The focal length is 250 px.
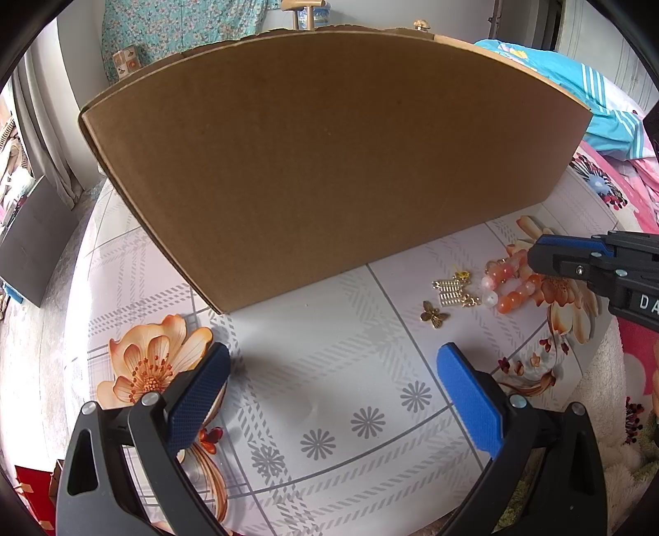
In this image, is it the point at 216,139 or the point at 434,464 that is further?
the point at 434,464

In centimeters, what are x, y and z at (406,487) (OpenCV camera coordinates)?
(3.4, 9.4, 8.1)

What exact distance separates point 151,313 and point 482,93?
0.20 m

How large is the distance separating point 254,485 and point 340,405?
5.8cm

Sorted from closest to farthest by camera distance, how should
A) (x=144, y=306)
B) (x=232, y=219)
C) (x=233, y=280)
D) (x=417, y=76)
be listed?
(x=417, y=76) → (x=232, y=219) → (x=233, y=280) → (x=144, y=306)

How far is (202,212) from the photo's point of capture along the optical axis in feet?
0.23

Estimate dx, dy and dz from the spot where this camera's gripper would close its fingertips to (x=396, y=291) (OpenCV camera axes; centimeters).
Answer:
(3.6, -2.8, 0.2)

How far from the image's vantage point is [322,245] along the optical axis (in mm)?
109

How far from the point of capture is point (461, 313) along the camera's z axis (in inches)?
4.91

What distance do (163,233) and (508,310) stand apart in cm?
16.9

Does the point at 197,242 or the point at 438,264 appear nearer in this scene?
the point at 197,242

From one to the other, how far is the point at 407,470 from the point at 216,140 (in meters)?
0.14

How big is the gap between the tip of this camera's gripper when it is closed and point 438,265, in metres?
0.08

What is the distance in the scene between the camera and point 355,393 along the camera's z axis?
0.350 feet

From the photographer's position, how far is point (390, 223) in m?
0.11

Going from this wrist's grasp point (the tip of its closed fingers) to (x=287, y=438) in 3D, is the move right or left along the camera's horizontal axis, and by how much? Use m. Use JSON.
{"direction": "left", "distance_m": 0.019}

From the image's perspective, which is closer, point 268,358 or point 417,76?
point 417,76

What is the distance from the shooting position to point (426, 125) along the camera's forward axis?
7.0 centimetres

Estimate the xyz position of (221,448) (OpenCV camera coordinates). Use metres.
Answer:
(-0.051, 0.079, 0.091)

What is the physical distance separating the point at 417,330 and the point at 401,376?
0.03 meters

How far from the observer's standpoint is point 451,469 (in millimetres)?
83

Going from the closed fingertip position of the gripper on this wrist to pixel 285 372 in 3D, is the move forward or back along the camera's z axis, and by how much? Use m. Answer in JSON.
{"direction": "back", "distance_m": 0.019}

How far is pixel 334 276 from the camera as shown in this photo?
0.14 meters

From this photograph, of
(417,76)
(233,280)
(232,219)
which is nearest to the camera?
(417,76)

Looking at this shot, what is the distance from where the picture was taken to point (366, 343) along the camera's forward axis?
0.389 ft

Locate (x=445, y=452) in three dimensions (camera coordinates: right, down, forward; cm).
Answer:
(5.4, 8.1, 8.8)

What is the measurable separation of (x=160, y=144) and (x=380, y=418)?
0.13 metres
